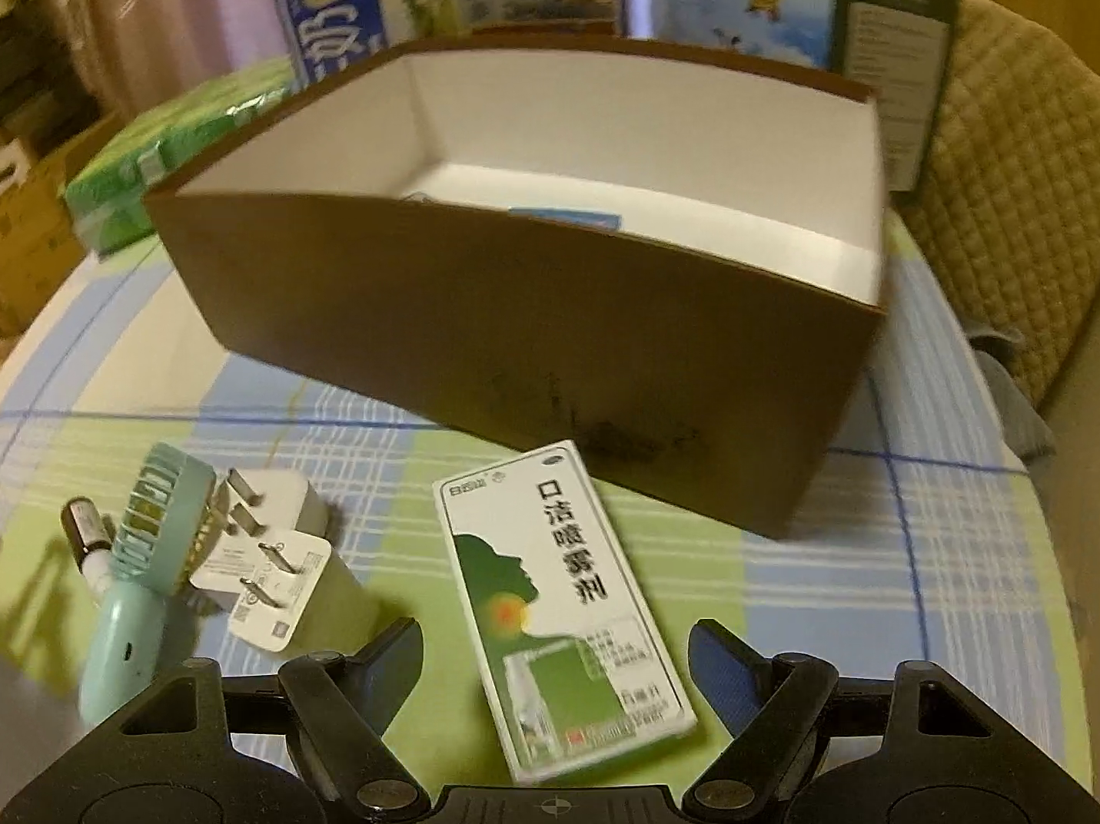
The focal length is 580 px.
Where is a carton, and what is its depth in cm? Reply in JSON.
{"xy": [557, 598], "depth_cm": 18.0}
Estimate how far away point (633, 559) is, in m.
0.219
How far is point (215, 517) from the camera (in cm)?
20.5
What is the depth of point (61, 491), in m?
0.264
